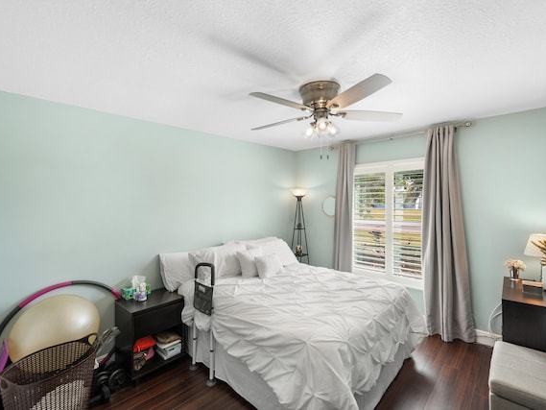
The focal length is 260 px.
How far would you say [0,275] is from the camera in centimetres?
216

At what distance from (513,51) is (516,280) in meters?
2.18

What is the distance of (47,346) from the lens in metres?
1.95

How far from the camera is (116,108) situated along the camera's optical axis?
8.58 ft

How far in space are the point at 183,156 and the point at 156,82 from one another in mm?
1266

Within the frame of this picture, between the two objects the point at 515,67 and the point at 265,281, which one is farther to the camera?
the point at 265,281

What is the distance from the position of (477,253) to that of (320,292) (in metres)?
1.97

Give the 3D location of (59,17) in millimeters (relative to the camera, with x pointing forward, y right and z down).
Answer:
(1386, -1108, -974)

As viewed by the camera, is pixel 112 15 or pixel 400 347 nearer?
pixel 112 15

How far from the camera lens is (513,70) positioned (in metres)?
1.84

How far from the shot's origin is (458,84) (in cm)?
208

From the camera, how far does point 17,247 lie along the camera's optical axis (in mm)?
2236

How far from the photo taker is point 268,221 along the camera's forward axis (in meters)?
4.31

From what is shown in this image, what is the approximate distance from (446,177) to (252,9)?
2.84 meters

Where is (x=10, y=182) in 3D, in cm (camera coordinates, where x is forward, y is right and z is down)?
(222, -218, -18)

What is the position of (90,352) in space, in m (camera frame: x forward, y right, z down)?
(1.82, -1.25, 1.02)

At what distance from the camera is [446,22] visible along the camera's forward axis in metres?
1.36

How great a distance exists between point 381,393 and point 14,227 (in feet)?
10.8

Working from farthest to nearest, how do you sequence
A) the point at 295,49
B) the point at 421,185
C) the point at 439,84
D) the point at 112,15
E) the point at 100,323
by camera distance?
the point at 421,185 → the point at 100,323 → the point at 439,84 → the point at 295,49 → the point at 112,15

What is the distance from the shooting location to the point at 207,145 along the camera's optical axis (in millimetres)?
3523

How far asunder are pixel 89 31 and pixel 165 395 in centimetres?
268

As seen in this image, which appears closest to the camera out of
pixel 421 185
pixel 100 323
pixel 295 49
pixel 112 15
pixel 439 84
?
pixel 112 15

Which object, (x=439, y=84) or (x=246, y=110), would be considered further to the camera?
(x=246, y=110)
